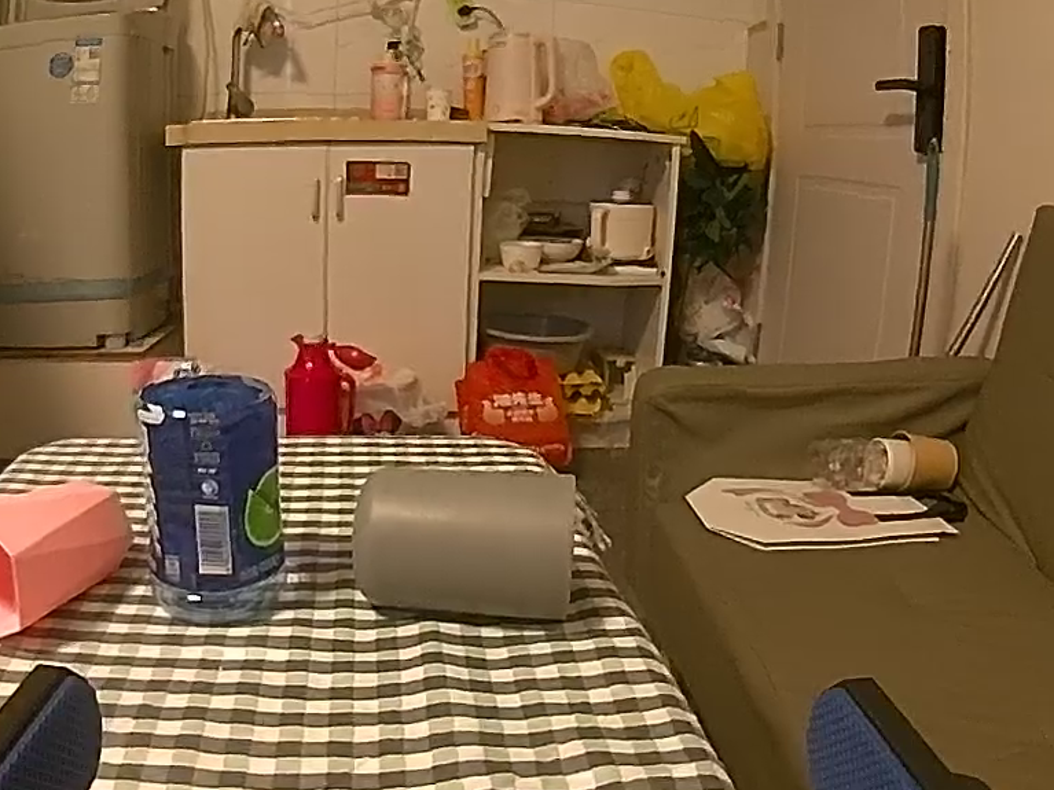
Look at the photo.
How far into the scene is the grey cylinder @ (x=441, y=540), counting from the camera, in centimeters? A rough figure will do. 39 centimeters
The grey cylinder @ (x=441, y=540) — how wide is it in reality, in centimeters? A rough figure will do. 7 centimeters
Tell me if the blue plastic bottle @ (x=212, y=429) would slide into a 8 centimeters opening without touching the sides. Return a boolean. True
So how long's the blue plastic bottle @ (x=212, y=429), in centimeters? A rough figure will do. 12 centimeters
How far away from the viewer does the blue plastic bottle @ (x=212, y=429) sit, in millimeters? 367 millimeters
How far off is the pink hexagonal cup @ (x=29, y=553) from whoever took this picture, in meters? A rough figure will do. 0.35 meters
